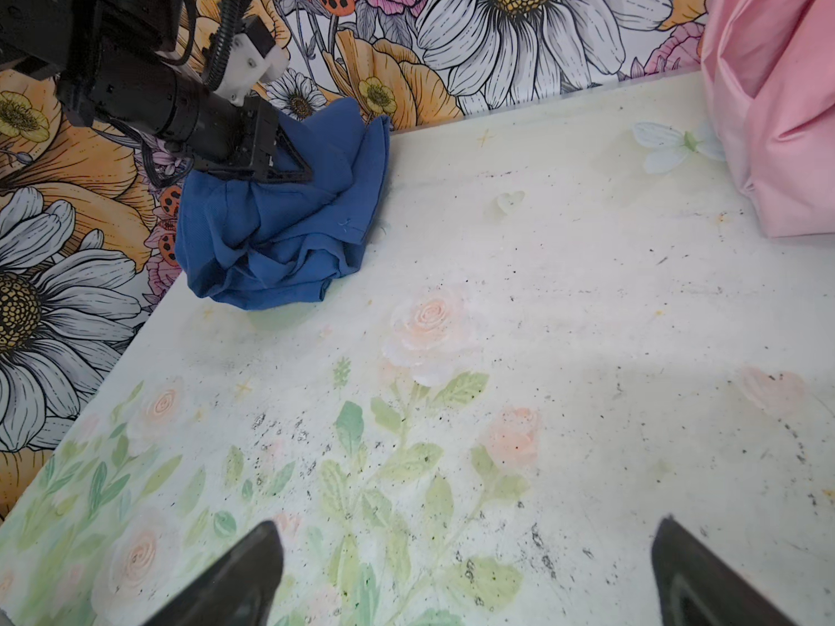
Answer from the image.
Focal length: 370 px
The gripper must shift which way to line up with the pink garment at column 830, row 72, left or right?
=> Right, no doubt.
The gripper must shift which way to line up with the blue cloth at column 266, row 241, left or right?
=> Left, no doubt.
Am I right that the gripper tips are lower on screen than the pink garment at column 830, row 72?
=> Yes.
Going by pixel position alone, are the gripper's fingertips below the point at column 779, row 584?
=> No.
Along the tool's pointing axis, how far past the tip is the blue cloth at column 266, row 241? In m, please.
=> Approx. 0.381m.
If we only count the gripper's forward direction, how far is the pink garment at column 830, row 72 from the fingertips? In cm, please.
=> Something like 18.7cm.
